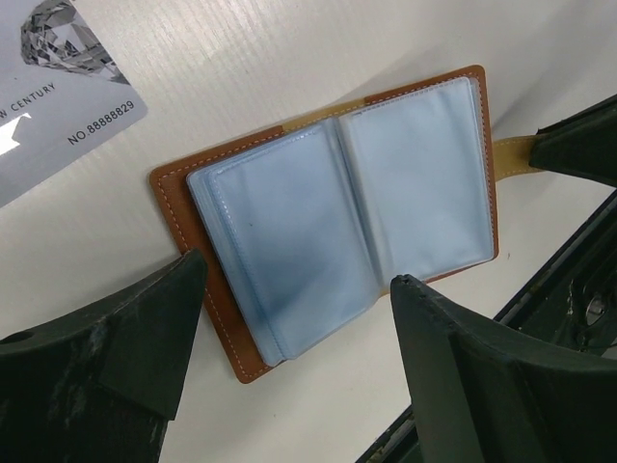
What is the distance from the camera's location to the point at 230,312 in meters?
0.17

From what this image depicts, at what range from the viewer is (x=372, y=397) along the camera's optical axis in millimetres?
226

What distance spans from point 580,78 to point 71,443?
344 millimetres

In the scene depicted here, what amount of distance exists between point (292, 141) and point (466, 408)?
0.11 meters

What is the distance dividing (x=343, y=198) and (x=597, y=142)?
118mm

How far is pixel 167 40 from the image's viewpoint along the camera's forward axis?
0.13 m

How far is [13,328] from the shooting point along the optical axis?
0.13 metres

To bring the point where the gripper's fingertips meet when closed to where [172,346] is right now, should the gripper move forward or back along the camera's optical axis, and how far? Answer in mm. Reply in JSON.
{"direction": "back", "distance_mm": 26}

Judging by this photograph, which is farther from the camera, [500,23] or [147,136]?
[500,23]

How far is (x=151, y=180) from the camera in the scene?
0.14m

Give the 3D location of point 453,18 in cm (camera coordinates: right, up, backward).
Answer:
(7.5, 11.5, -19.7)

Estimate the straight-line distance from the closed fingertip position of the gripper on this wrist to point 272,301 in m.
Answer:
0.02

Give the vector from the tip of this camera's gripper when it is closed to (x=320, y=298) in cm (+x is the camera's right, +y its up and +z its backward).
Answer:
(1.1, -1.0, -2.4)

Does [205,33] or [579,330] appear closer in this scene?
[205,33]

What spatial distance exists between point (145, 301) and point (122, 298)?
0.01 meters

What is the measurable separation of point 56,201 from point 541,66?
27.9cm

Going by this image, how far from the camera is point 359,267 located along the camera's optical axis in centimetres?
18.2

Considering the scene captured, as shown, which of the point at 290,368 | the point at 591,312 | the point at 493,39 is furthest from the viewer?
the point at 591,312

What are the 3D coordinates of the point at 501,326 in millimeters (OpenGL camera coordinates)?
(45, -21, -89)

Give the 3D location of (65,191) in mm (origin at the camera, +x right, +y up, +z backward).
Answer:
(-84, 15, -128)

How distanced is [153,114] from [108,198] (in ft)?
0.11

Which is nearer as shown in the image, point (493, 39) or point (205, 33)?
point (205, 33)

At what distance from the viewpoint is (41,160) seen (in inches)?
4.85

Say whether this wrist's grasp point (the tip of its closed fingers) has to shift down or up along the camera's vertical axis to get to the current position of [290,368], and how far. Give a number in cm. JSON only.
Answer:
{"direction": "down", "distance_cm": 4.8}

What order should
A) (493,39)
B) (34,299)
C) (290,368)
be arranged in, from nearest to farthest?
(34,299) < (290,368) < (493,39)

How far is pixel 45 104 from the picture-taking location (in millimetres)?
121

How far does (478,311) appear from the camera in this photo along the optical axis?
263 millimetres
